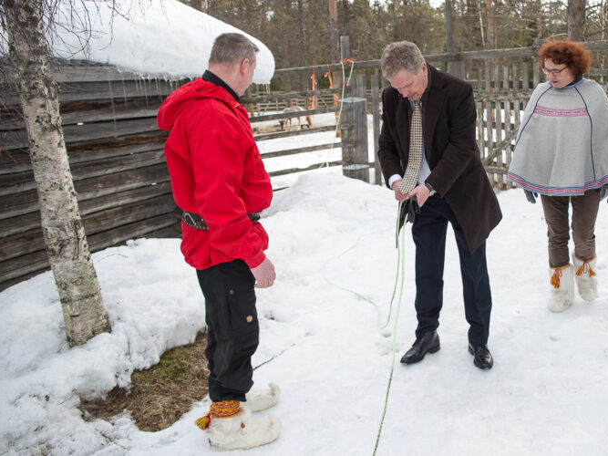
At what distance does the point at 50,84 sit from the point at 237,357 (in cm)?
211

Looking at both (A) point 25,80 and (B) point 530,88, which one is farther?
(B) point 530,88

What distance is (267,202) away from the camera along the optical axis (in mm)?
2470

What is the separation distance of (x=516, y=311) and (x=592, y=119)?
59.8 inches

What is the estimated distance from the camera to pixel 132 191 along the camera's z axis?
18.6ft

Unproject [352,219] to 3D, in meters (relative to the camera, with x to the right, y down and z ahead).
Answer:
(0.67, -0.12, 6.61)

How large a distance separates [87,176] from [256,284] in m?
3.50

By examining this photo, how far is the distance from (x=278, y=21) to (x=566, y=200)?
24.6m

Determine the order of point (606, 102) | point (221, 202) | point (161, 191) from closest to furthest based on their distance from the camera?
point (221, 202)
point (606, 102)
point (161, 191)

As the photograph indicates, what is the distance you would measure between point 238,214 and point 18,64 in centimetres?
188

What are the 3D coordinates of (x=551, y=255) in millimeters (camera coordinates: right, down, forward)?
(1904, 214, 3649)

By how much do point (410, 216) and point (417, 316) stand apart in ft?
2.50

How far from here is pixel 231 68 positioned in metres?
2.32

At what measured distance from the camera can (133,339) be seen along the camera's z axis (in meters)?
3.44

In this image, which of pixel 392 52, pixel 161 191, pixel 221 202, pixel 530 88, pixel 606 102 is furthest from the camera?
pixel 530 88

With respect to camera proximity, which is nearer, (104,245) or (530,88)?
(104,245)

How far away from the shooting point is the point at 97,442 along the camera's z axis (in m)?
2.67

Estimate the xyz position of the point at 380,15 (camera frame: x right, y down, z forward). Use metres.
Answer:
(4.78, -13.22, 29.69)

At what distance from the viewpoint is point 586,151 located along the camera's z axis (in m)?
3.32

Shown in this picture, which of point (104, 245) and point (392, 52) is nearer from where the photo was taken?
point (392, 52)

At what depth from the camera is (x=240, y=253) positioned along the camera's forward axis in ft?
7.19

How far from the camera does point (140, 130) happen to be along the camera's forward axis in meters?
5.75

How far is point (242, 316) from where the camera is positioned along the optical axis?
2427 millimetres
